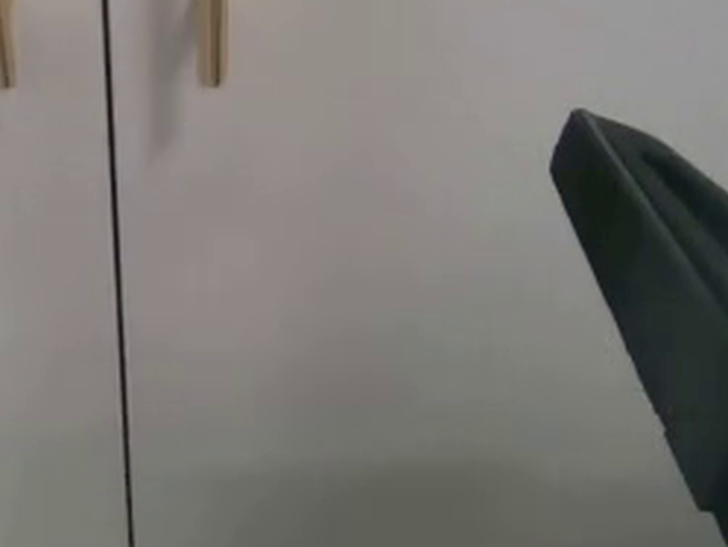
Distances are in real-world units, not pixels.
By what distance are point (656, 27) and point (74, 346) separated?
279mm

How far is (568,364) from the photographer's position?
505mm

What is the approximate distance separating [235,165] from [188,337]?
0.100 metres

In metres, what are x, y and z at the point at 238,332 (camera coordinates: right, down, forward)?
(-0.060, 0.027, 0.448)

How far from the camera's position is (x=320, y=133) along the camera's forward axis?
1.259 ft

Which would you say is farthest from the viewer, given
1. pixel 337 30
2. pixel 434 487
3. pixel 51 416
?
pixel 434 487

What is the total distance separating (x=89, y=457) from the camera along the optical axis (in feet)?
1.607

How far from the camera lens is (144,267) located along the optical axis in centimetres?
41.1

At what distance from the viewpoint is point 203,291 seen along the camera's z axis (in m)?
0.427

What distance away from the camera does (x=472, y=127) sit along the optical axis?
0.397m

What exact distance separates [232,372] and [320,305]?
5.8 centimetres

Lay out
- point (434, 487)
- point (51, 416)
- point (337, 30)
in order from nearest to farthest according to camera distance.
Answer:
point (337, 30)
point (51, 416)
point (434, 487)

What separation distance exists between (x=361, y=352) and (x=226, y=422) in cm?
8.0

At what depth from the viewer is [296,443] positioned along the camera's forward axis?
0.510 m

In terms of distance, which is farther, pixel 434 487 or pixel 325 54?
pixel 434 487

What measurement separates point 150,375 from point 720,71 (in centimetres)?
27.7

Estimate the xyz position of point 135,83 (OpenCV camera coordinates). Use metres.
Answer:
(-0.086, -0.073, 0.350)

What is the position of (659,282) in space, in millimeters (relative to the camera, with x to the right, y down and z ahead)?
(31, 1, 113)

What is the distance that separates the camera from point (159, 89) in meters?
0.355

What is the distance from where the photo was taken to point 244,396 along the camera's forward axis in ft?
1.570

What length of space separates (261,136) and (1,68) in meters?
0.109
